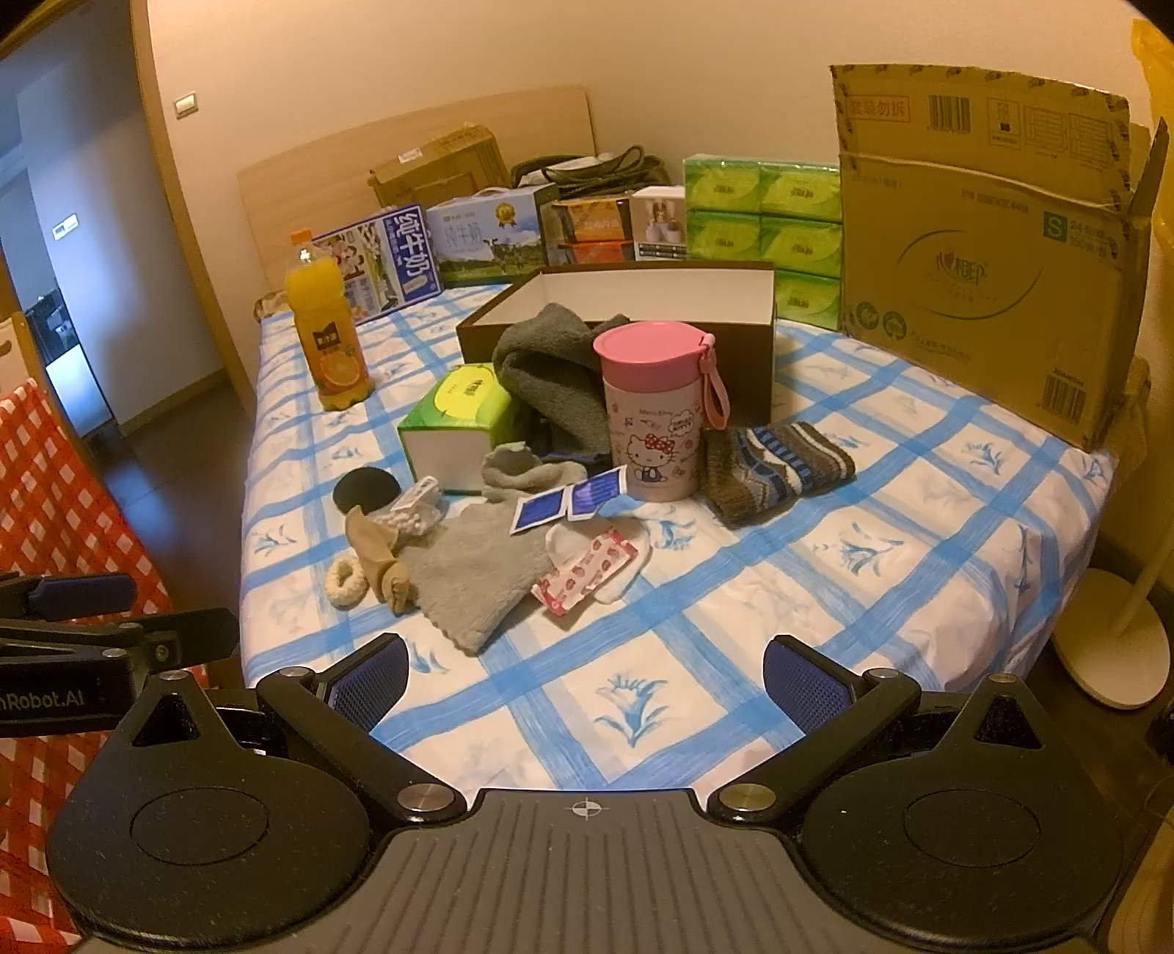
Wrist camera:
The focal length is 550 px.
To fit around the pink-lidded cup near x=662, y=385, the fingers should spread 0.100 m.
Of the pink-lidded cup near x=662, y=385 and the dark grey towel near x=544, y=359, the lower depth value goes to the pink-lidded cup.
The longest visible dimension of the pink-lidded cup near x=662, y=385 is 0.156 m.
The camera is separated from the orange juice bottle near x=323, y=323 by 0.678 m.
